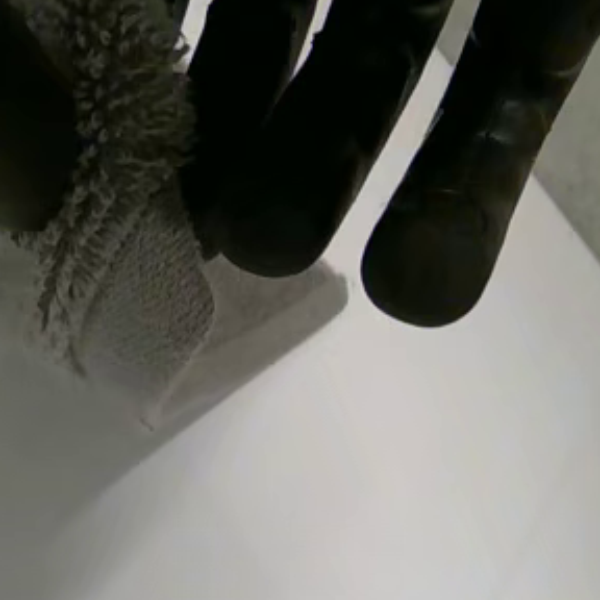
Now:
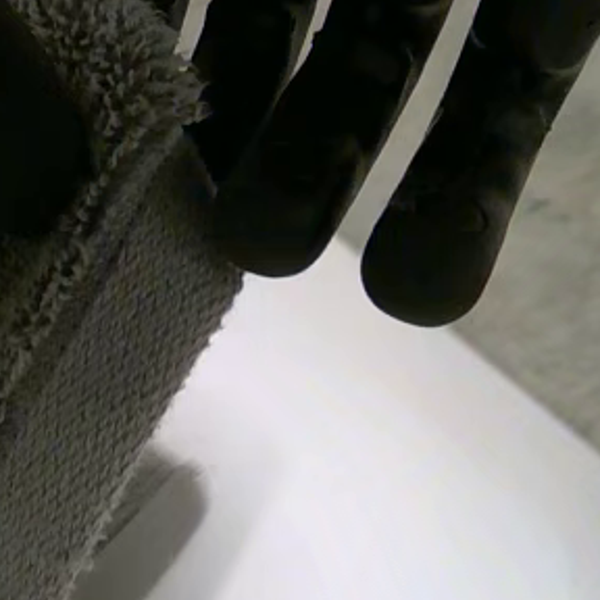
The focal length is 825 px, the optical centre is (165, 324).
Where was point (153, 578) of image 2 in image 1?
[309, 330]
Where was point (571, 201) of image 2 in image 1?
out of view
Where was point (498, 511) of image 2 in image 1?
[550, 363]
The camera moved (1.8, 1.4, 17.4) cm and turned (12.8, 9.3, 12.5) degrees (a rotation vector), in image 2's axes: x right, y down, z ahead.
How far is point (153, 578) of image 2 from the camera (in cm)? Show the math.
In image 1: (309, 330)
Lens distortion: small
Without the rotation = (309, 330) rotated by (-12.8, -9.3, -12.5) degrees = (194, 498)
Disparity in y = 498 - 578 = -80 px
Pixels from centre = 498 - 324 = 174 px
Depth = (focal length * move down - pixels from centre * move ahead) / disparity = (825 * 1.4 - 174 * 17.4) / (-80) = (1155 - 3027.6) / (-80) = -1872.6 / (-80) = 23.4 cm
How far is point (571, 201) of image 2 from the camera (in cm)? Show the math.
In image 1: out of view, so can't triangulate
Estimated depth ≈ 55.2 cm
